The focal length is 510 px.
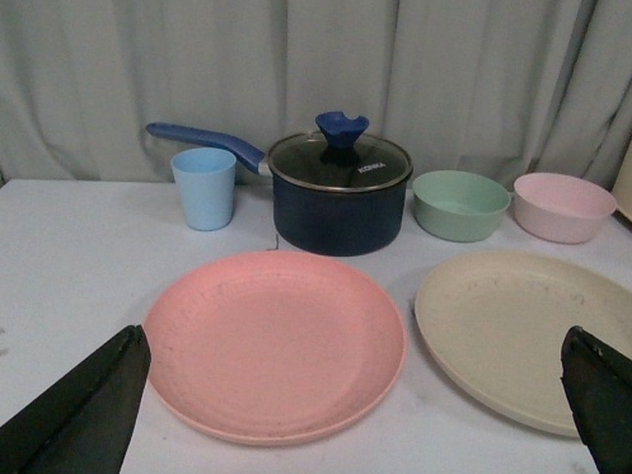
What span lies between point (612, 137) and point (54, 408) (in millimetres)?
752

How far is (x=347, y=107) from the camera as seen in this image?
643 millimetres

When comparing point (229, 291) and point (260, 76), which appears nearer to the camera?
point (229, 291)

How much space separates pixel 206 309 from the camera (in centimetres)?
48.7

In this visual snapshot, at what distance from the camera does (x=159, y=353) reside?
427 millimetres

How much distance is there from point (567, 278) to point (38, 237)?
59.6 cm

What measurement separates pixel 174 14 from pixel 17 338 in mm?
381

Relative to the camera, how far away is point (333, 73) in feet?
2.018

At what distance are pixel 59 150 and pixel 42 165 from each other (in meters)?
0.038

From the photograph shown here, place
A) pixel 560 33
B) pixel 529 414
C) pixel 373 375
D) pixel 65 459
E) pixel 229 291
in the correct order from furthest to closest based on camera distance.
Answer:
1. pixel 560 33
2. pixel 229 291
3. pixel 373 375
4. pixel 529 414
5. pixel 65 459

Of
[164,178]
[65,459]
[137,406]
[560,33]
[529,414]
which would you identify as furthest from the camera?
[164,178]

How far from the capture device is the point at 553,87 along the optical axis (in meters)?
0.626

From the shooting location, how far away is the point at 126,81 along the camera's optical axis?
2.013 feet

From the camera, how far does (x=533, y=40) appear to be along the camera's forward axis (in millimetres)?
601

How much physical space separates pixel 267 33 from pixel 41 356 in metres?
0.419

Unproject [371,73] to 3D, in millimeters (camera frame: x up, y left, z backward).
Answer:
(201, -68, -618)

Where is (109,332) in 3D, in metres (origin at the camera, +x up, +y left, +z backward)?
(-0.089, 0.192, -0.468)

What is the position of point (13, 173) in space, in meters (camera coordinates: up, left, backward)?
(0.091, 0.432, -0.703)

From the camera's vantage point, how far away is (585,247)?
2.041 feet

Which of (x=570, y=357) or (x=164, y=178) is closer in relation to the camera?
(x=570, y=357)

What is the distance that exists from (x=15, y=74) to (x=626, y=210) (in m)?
0.789

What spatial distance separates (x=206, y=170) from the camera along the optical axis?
62.9 centimetres

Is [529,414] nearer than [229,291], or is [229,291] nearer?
[529,414]
